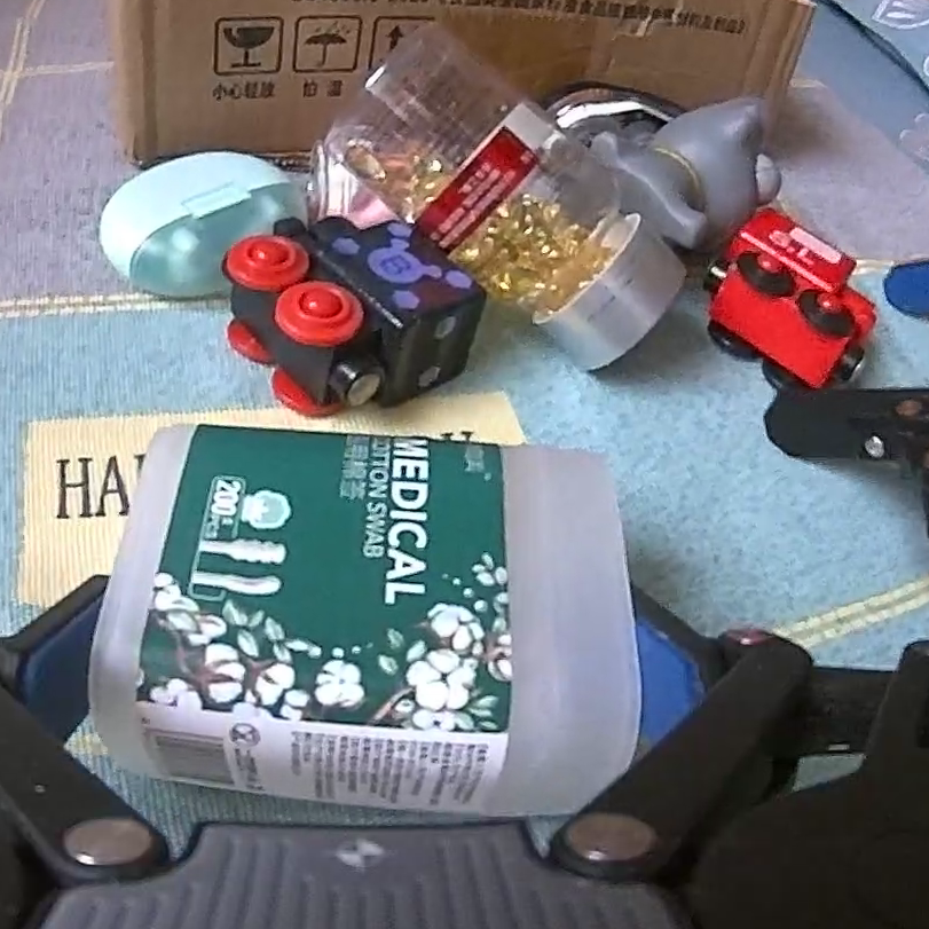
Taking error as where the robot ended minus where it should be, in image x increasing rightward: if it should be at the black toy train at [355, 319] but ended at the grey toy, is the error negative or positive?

positive

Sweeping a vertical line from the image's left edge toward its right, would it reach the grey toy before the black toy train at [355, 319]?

no

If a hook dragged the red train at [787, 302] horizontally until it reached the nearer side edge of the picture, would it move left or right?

right

